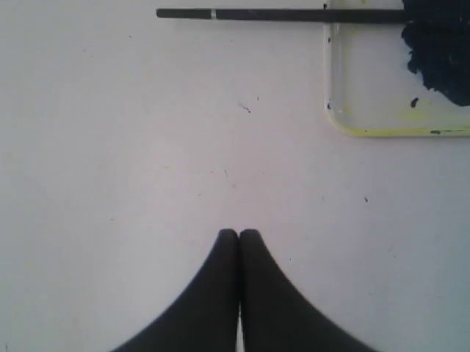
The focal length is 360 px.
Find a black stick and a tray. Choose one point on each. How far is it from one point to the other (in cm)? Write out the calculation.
Black stick: at (328, 16), depth ≈ 35.7 cm
Tray: at (371, 88), depth ≈ 36.3 cm
Gap in the image plane ≈ 8.2 cm
Depth gap = 36.3 - 35.7 = 0.6 cm
Total distance = √(gap in the image plane² + depth gap²) = √(8.2² + 0.6²) = 8.2 cm
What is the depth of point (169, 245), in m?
0.375
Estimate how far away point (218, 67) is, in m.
0.381
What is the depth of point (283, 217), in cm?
36.3
